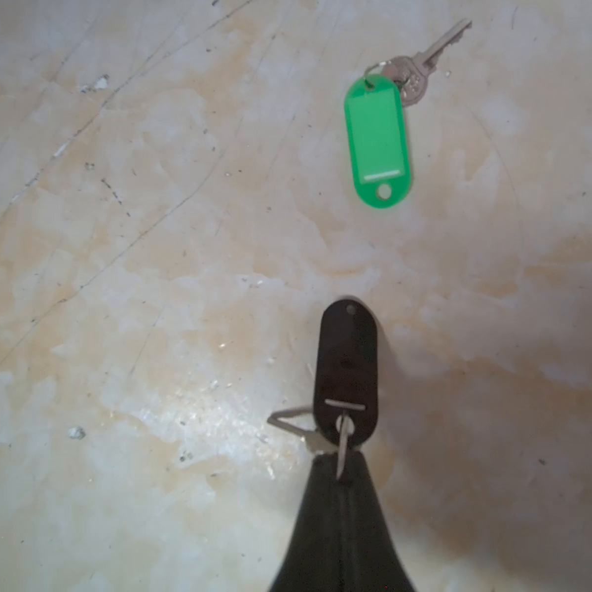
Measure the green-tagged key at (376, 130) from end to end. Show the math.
Real size ≈ 5.1 cm
Edges: (369, 74), (386, 207)
Apparent size = √((386 − 369)² + (207 − 74)²) = 134 px
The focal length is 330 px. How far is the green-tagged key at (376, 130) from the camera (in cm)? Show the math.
Depth = focal length × real size / apparent size = 330 × 5.1 / 134 = 12.6 cm
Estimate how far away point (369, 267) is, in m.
0.133
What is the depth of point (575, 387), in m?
0.123
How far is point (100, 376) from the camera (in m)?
0.141
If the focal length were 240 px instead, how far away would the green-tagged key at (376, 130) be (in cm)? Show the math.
Depth = focal length × real size / apparent size = 240 × 5.1 / 134 = 9.1 cm
